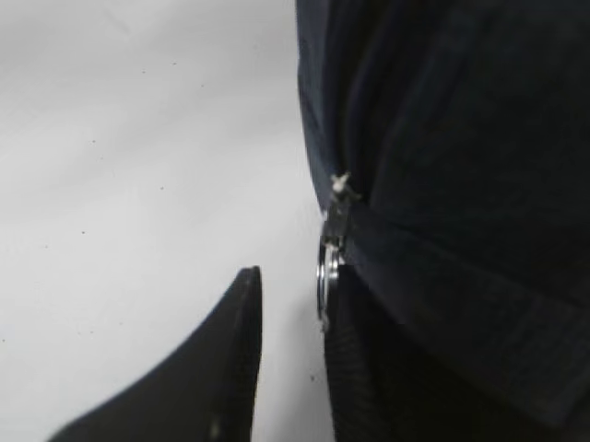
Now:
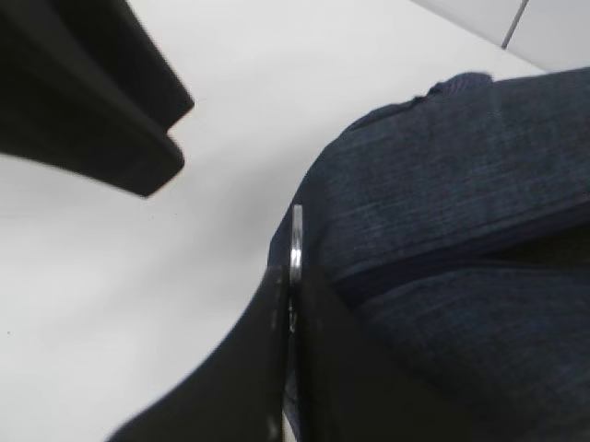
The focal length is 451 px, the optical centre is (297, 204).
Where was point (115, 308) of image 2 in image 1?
[97, 179]
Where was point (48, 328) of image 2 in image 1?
[10, 211]
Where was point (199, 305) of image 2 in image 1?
[210, 164]
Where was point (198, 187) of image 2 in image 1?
[197, 30]
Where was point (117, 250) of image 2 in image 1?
[96, 113]
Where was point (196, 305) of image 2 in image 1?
[206, 165]
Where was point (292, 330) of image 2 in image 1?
on the gripper
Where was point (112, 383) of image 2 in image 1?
[96, 270]
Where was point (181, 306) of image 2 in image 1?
[185, 168]
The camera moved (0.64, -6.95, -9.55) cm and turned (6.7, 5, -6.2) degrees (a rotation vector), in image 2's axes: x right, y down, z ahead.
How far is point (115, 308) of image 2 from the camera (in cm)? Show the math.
Match in image 1: (97, 179)
Lens distortion: small
Without the rotation = (97, 179) rotated by (-6.7, -5, 6.2) degrees = (50, 207)
Shift in y = 207 - 308 = -101 px
Pixels from centre = 207 - 204 = 3 px
Depth = (focal length · move down - pixels from centre · move ahead) / shift = (451 · (-6.95) - 3 · (-9.55)) / (-101) = (-3134.45 - (-28.65)) / (-101) = -3105.8 / (-101) = 30.8 cm
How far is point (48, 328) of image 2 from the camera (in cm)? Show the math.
Match in image 1: (10, 211)
Lens distortion: small
Without the rotation = (10, 211) rotated by (-6.7, -5, 6.2) degrees = (-52, 231)
Shift in x = -52 - 48 = -100 px
Pixels from centre = -52 - 297 = -349 px
Depth = (focal length · move right - pixels from centre · move ahead) / shift = (451 · 0.64 - (-349) · (-9.55)) / (-100) = (288.64 - 3332.95) / (-100) = -3044.31 / (-100) = 30.4 cm
